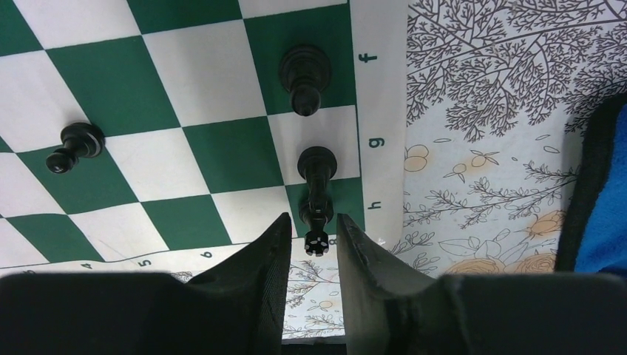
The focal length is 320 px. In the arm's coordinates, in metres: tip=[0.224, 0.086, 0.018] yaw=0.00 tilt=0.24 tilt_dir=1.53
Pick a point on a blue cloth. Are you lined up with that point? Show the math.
Blue cloth: at (602, 257)
Spot straight below the gripper: (314, 220)
Gap right in the picture ≈ 0.165 m
Gap up in the picture ≈ -0.041 m
Picture right, in the arm's axes = (cos(yaw), sin(yaw)) = (cos(0.00), sin(0.00)) = (1.000, 0.000)
Picture up, in the arm's axes = (-sin(yaw), cos(yaw)) = (0.000, 1.000)
Move = gap right · picture right + gap up · picture up = 0.165 · (1.000, 0.000) + (-0.041) · (0.000, 1.000) = (0.165, -0.041) m
Target = tip + move = (0.224, 0.086) + (0.165, -0.041) = (0.389, 0.045) m
Distance to move = √(0.165² + (-0.041)²) = 0.170 m
Lined up (within 0.02 m)? 0.170 ≥ 0.02, so no
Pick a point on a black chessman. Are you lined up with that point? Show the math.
Black chessman: at (316, 160)
Spot straight below the gripper: (314, 220)
Gap right in the picture ≈ 0.001 m
Gap up in the picture ≈ 0.028 m
Picture right, in the arm's axes = (cos(yaw), sin(yaw)) = (cos(0.00), sin(0.00)) = (1.000, 0.000)
Picture up, in the arm's axes = (-sin(yaw), cos(yaw)) = (0.000, 1.000)
Move = gap right · picture right + gap up · picture up = 0.001 · (1.000, 0.000) + 0.028 · (0.000, 1.000) = (0.001, 0.028) m
Target = tip + move = (0.224, 0.086) + (0.001, 0.028) = (0.225, 0.114) m
Distance to move = √(0.001² + 0.028²) = 0.028 m
Lined up (within 0.02 m)? 0.028 ≥ 0.02, so no
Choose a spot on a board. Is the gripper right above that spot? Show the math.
Board: at (155, 69)
Spot straight below the gripper: (314, 220)
Gap right in the picture ≈ -0.059 m
Gap up in the picture ≈ 0.067 m
Picture right, in the arm's axes = (cos(yaw), sin(yaw)) = (cos(0.00), sin(0.00)) = (1.000, 0.000)
Picture up, in the arm's axes = (-sin(yaw), cos(yaw)) = (0.000, 1.000)
Move = gap right · picture right + gap up · picture up = -0.059 · (1.000, 0.000) + 0.067 · (0.000, 1.000) = (-0.059, 0.067) m
Target = tip + move = (0.224, 0.086) + (-0.059, 0.067) = (0.165, 0.153) m
Distance to move = √((-0.059)² + 0.067²) = 0.089 m
Lined up (within 0.02 m)? 0.089 ≥ 0.02, so no
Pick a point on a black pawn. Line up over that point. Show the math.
Black pawn: at (81, 134)
Spot straight below the gripper: (314, 220)
Gap right in the picture ≈ -0.095 m
Gap up in the picture ≈ 0.043 m
Picture right, in the arm's axes = (cos(yaw), sin(yaw)) = (cos(0.00), sin(0.00)) = (1.000, 0.000)
Picture up, in the arm's axes = (-sin(yaw), cos(yaw)) = (0.000, 1.000)
Move = gap right · picture right + gap up · picture up = -0.095 · (1.000, 0.000) + 0.043 · (0.000, 1.000) = (-0.095, 0.043) m
Target = tip + move = (0.224, 0.086) + (-0.095, 0.043) = (0.129, 0.129) m
Distance to move = √((-0.095)² + 0.043²) = 0.104 m
Lined up before the move (within 0.02 m)? 0.104 ≥ 0.02, so no
